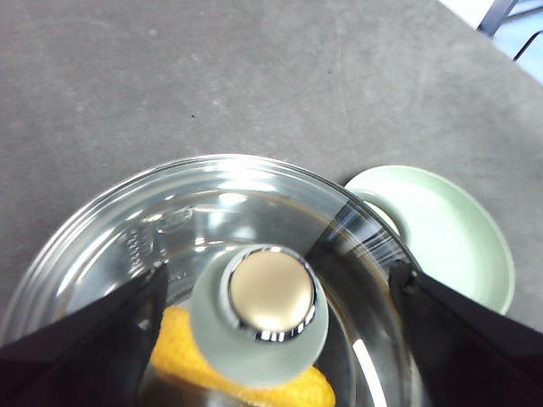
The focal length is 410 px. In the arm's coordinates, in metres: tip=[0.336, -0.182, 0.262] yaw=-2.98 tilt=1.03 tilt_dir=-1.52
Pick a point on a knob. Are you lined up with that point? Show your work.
Knob: at (268, 313)
Spot straight below the gripper: (249, 365)
Error right in the image ≈ 0.005 m
Error up in the image ≈ 0.015 m
Image right, in the arm's axes = (cos(yaw), sin(yaw)) = (cos(-2.98), sin(-2.98)) = (-0.987, -0.161)
Image up, in the arm's axes = (-sin(yaw), cos(yaw)) = (0.161, -0.987)
Move = error right · image right + error up · image up = 0.005 · (-0.987, -0.161) + 0.015 · (0.161, -0.987) = (-0.003, -0.016) m
New position = tip + move = (0.336, -0.182) + (-0.003, -0.016) = (0.333, -0.198) m
Distance to move = √((-0.003)² + (-0.016)²) = 0.016 m
Lined up (within 0.02 m)? 0.016 < 0.02, so yes
